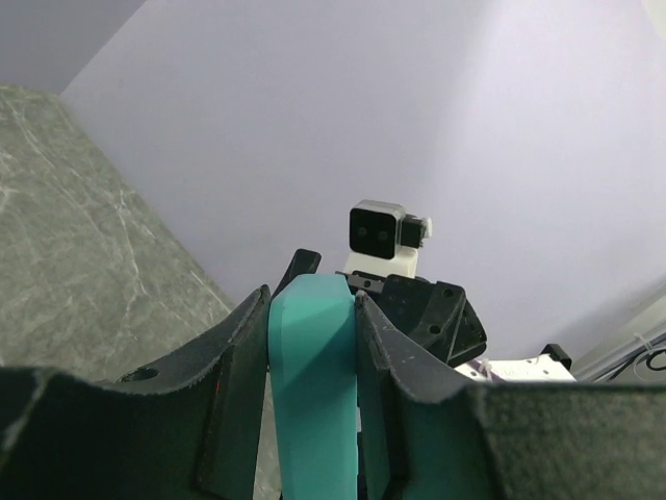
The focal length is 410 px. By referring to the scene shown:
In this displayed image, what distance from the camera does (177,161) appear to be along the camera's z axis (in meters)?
0.737

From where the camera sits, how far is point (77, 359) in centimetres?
41.3

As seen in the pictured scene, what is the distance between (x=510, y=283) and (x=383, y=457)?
0.752 meters

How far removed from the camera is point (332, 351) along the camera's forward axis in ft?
0.458

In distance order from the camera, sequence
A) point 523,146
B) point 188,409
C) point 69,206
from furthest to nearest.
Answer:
point 523,146
point 69,206
point 188,409

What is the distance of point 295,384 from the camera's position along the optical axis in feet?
0.467

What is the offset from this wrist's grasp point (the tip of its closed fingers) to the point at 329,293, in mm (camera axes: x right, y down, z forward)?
(5, -3, 1)

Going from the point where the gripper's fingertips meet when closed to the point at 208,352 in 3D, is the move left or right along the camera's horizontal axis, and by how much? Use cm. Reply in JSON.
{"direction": "left", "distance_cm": 2.1}

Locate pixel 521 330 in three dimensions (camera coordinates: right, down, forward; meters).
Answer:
(0.364, 0.149, 0.774)

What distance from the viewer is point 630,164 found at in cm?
69.7

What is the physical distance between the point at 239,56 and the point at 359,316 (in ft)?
2.251

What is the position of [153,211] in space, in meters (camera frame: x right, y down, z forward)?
(-0.320, -0.073, 0.729)

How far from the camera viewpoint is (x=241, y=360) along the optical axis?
94mm

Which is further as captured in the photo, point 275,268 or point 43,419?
point 275,268

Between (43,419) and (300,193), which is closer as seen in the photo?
(43,419)

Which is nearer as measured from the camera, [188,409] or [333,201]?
[188,409]

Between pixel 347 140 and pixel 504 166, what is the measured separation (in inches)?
10.92

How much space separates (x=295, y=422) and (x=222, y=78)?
685 mm

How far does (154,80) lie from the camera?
2.335 ft

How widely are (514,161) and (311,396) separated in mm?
680

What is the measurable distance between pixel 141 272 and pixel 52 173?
18.3 cm

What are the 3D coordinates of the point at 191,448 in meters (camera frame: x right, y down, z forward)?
(-0.022, 0.030, 0.063)

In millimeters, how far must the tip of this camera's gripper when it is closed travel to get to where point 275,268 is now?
624

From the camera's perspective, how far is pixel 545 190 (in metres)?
0.712

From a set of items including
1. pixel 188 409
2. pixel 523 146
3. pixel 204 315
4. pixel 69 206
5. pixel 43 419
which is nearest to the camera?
pixel 43 419

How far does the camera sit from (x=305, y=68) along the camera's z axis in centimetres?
68.7

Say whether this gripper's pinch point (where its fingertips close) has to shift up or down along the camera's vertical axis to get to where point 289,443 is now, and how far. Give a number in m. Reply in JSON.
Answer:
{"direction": "down", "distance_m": 0.052}
